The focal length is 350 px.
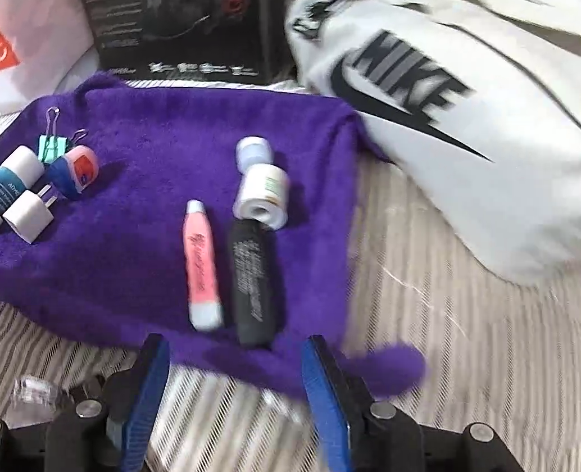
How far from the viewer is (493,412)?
0.154 metres

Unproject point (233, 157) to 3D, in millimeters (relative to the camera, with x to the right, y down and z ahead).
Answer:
(-42, -60, 258)

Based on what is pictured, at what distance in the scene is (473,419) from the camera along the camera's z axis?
152mm

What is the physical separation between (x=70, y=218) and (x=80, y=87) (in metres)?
0.152

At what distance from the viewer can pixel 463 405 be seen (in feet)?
0.516

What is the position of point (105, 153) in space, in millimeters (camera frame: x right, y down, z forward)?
(-159, -75, 266)

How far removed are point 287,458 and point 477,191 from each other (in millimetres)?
181

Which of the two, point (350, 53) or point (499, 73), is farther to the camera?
point (350, 53)

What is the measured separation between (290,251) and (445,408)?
0.129 m

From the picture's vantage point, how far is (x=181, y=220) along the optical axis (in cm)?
22.1

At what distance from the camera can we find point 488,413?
0.504 feet

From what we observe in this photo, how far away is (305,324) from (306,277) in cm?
4.6

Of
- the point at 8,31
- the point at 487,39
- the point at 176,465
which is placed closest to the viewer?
the point at 176,465

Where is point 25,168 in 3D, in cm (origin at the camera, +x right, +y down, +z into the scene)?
(-21.7, -6.1, 22.2)

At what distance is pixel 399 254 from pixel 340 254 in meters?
0.065

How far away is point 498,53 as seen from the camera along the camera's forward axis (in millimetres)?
151

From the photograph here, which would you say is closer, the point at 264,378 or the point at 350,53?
the point at 264,378

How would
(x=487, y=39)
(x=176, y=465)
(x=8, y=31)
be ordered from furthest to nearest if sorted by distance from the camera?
1. (x=8, y=31)
2. (x=487, y=39)
3. (x=176, y=465)

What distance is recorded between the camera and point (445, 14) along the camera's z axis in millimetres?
176

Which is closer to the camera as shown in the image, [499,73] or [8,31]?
[499,73]

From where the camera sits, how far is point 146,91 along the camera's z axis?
0.273 meters

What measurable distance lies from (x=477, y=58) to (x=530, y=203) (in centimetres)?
8.6

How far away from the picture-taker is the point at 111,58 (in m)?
0.336
